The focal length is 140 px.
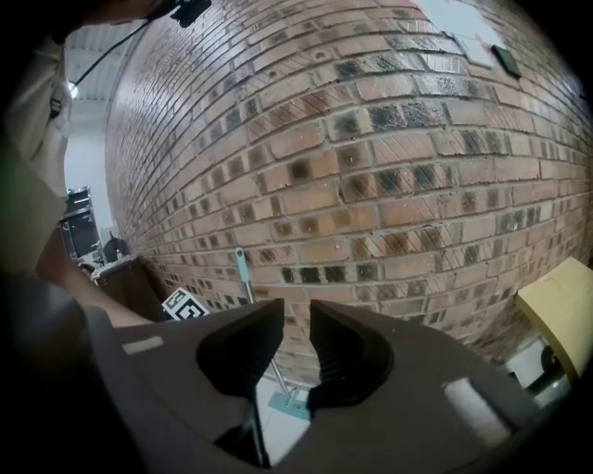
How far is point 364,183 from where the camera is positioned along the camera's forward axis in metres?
0.235

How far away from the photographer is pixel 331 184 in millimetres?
256

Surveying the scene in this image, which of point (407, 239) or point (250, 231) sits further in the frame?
point (250, 231)

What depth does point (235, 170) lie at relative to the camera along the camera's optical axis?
0.316m

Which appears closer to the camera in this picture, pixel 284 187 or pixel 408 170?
pixel 408 170

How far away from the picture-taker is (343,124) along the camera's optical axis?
21.2 centimetres

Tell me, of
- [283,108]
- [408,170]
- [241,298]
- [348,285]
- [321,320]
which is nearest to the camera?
[321,320]

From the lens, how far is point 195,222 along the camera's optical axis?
435 millimetres

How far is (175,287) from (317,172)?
1108 millimetres

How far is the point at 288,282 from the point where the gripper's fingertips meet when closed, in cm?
27.4

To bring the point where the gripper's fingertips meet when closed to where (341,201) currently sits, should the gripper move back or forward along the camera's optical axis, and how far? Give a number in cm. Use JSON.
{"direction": "forward", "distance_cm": 15.3}

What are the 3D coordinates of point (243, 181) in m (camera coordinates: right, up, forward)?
(-0.131, 0.123, 0.318)

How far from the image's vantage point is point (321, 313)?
0.288 feet

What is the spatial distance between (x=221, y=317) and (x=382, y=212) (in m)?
0.280

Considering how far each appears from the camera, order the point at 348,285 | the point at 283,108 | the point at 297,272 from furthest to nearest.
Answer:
1. the point at 297,272
2. the point at 348,285
3. the point at 283,108

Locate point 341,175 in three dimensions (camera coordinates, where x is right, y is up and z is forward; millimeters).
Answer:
(83, 107, 244)

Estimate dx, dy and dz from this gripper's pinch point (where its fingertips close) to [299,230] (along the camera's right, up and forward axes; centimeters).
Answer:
(1.3, 5.8, 20.1)

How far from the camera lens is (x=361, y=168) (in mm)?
228

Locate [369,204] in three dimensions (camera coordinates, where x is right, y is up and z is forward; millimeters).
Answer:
(136, 53, 243)

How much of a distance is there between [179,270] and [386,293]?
3.035ft

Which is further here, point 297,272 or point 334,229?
point 297,272

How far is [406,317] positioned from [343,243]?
27.8 cm

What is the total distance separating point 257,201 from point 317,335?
297 mm

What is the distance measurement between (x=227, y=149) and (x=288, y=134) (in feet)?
0.559

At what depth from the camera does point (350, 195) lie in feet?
0.821

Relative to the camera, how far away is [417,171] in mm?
194

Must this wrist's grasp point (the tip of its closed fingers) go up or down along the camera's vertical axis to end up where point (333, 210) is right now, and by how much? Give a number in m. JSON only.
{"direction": "up", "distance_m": 0.096}
